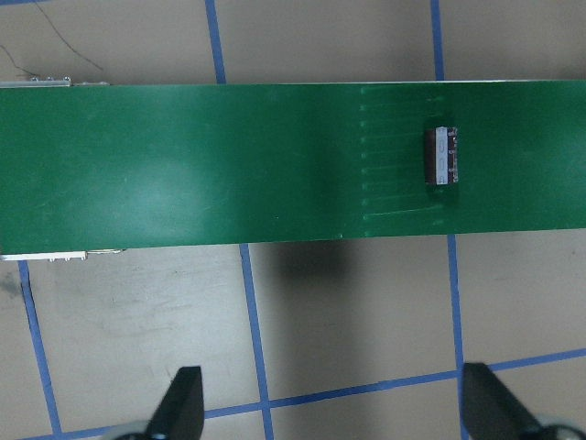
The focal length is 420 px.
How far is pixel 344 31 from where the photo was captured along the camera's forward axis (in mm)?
463

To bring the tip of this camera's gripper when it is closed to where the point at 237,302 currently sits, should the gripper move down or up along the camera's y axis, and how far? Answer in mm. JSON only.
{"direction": "down", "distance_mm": 38}

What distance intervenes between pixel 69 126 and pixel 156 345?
25.4 centimetres

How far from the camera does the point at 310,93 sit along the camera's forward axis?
1.318 ft

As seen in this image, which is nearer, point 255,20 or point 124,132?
point 124,132

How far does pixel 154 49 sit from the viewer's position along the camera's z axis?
448 millimetres

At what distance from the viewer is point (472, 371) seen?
0.451 ft

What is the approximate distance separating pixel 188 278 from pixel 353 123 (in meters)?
0.249

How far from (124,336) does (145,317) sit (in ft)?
0.107

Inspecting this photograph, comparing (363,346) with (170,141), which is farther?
(363,346)

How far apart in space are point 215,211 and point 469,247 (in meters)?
0.303

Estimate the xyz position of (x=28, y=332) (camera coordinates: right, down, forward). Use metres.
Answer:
(-0.300, 0.126, 0.471)

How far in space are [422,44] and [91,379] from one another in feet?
1.751

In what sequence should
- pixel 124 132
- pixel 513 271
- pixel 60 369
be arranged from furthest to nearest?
pixel 513 271 > pixel 60 369 > pixel 124 132

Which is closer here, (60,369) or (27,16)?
(27,16)

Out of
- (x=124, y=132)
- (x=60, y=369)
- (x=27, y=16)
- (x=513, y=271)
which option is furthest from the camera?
(x=513, y=271)

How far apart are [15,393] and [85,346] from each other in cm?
9.7

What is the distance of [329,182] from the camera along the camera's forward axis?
413mm

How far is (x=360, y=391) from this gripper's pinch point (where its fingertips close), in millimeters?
389

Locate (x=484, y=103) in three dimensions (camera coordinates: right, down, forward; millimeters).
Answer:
(185, -114, 417)

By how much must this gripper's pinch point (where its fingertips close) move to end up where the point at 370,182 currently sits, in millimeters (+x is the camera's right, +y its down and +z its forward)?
(60, -94, 256)

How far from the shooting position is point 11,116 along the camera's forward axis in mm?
379

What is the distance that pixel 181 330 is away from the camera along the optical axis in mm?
486

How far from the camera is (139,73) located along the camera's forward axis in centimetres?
45.0

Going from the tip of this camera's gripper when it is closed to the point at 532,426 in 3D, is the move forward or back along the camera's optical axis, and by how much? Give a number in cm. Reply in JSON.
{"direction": "back", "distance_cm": 5.0}

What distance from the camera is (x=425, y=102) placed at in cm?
41.2

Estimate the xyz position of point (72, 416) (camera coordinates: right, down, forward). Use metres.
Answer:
(-0.259, 0.228, 0.486)
